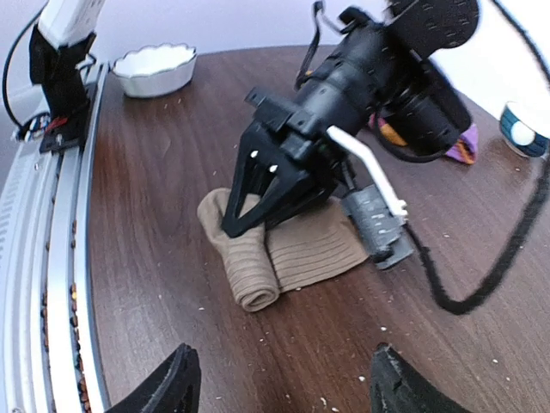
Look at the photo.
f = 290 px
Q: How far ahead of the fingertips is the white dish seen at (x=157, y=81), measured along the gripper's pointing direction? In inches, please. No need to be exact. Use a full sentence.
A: Depth-wise, along the approach, the white dish seen at (x=157, y=81) lies in front of the fingers by 14 inches.
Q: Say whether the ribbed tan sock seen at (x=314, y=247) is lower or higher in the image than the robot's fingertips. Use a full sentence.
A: The ribbed tan sock seen at (x=314, y=247) is higher in the image.
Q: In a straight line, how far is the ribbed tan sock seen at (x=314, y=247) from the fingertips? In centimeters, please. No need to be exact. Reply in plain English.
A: Straight-line range from the fingertips to the ribbed tan sock seen at (x=314, y=247): 15 centimeters.
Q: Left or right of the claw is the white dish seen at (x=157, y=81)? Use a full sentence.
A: With respect to the fingers, the white dish seen at (x=157, y=81) is located on the left.
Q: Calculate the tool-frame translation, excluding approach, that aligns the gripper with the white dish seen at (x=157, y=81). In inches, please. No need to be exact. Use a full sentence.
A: The sideways and vertical offset from the gripper's axis to the white dish seen at (x=157, y=81) is 7 inches left and 4 inches up.
